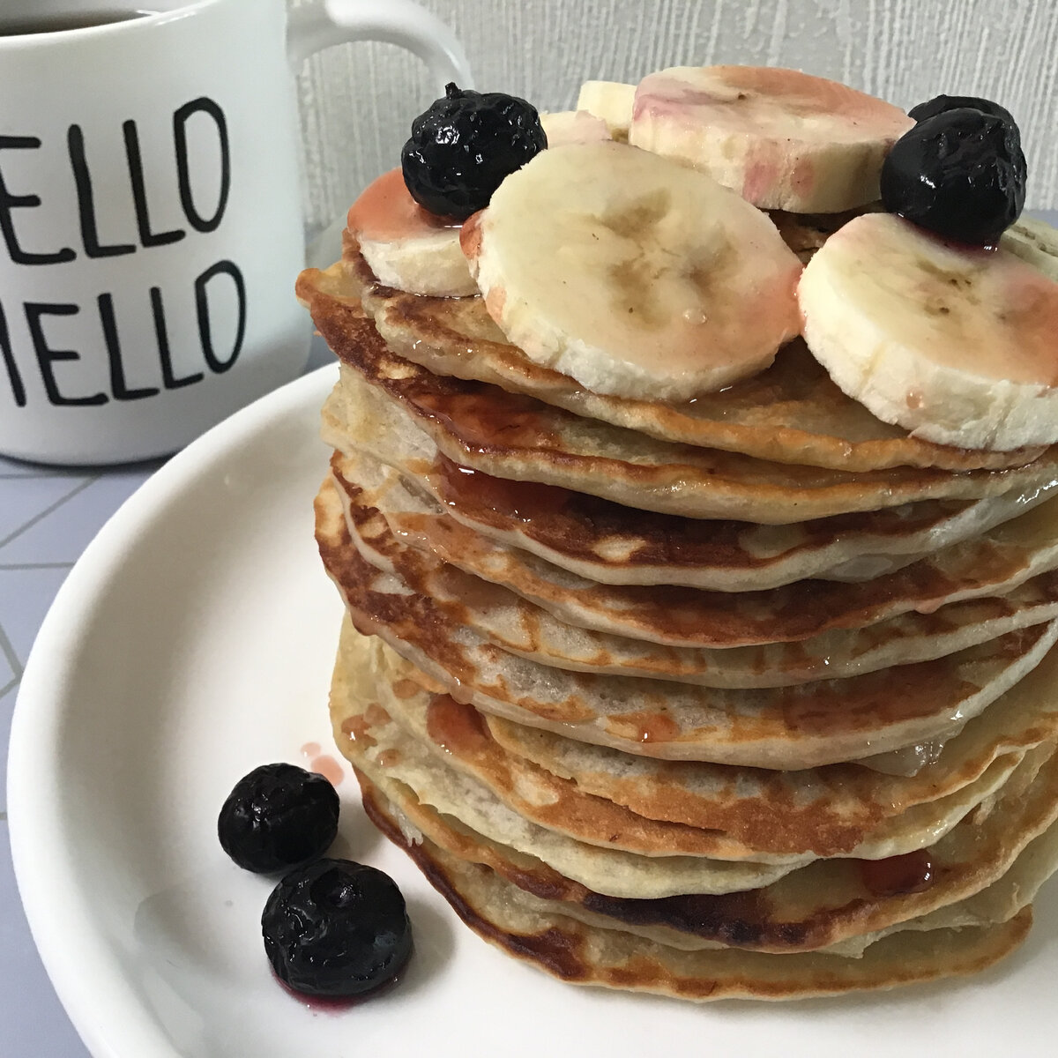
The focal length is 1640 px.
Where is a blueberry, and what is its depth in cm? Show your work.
Location: (337, 929)
Edges: (261, 927), (411, 930)
Apparent span = √((411 - 261)² + (930 - 927)²) = 150 px
Physical span ≈ 1.6 cm
Distance from the camera = focal length × physical span / apparent span = 1640 × 1.6 / 150 = 17.5 cm
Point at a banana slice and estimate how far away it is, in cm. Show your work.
Location: (634, 273)
Edges: (469, 222), (799, 324)
Apparent span = √((799 - 469)² + (324 - 222)²) = 345 px
Physical span ≈ 3.4 cm
Distance from the camera = focal length × physical span / apparent span = 1640 × 3.4 / 345 = 16.2 cm
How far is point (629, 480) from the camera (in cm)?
15.5
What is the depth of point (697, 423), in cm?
15.2
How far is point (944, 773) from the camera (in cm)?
17.3
